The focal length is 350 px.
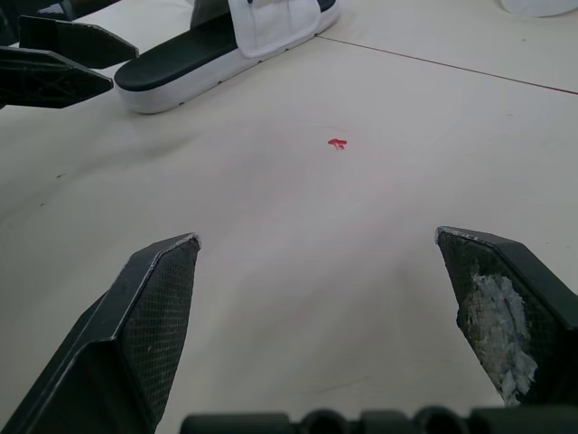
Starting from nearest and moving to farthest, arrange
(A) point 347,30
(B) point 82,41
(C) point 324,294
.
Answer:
(C) point 324,294
(B) point 82,41
(A) point 347,30

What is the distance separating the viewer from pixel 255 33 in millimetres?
313

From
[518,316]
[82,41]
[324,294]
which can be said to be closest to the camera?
[518,316]

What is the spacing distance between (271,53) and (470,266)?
0.31 meters

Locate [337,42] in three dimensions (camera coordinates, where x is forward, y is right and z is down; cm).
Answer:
(33.5, 4.6, -16.9)

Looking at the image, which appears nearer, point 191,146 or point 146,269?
point 146,269

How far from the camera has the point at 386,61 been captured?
0.30 metres

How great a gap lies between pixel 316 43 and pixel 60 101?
0.23 m

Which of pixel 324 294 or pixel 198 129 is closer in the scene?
pixel 324 294

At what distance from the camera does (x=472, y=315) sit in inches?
3.24

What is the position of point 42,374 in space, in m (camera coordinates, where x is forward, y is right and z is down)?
(0.054, -0.038, 0.024)

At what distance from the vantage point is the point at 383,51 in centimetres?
31.2

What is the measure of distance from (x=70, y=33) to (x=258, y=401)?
27.2 centimetres

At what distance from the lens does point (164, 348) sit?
7.4cm

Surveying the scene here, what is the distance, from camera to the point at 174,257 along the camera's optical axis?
8.4 centimetres

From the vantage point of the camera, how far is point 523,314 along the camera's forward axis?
0.07 metres

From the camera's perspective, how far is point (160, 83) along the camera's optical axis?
290 millimetres

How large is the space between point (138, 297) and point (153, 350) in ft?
0.04

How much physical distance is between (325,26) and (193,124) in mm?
179

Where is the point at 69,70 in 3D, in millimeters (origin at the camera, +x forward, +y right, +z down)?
(188, -119, -81)

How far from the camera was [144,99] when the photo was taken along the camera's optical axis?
0.29m

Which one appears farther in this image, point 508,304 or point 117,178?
point 117,178
